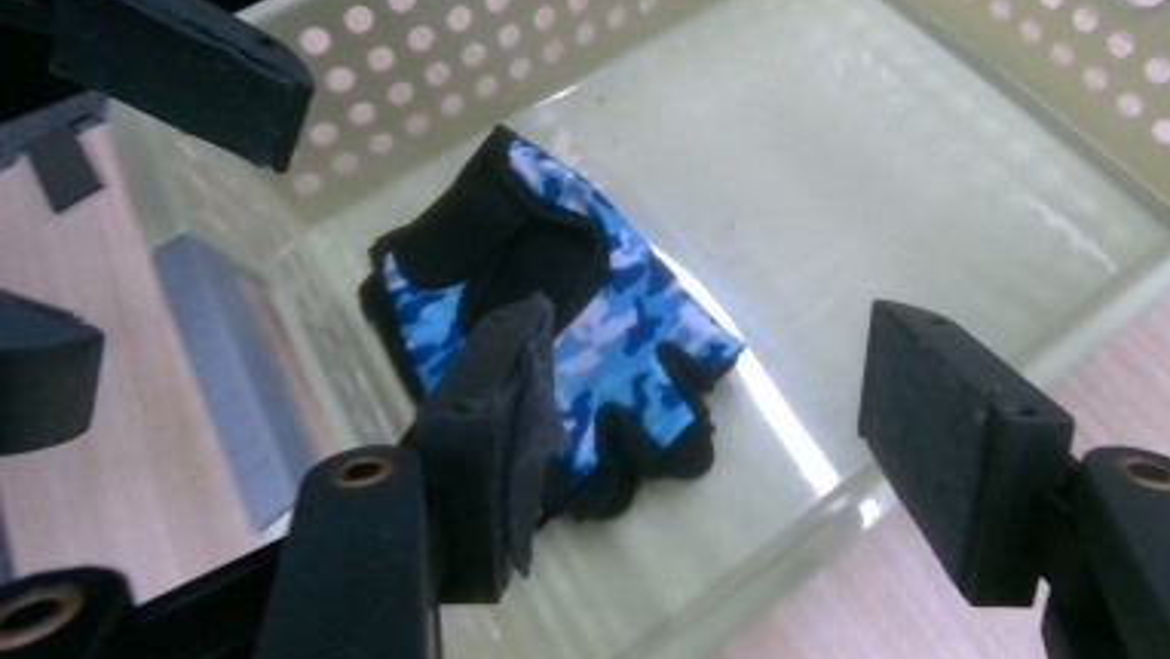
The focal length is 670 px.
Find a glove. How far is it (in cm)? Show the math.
Location: (522, 234)
Endpoints: (425, 213), (690, 477)
Apparent size = sqrt((690 - 425)^2 + (477 - 213)^2) = 374 px
Real size: about 12.0 cm
Depth = focal length * real size / apparent size = 670 * 12.0 / 374 = 21.5 cm
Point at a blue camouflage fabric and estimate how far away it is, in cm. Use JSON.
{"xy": [641, 314], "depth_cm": 20.3}
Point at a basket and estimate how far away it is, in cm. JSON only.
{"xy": [877, 114], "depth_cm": 26.0}
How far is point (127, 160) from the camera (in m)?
0.173
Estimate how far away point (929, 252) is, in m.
0.234
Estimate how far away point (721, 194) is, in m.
0.250
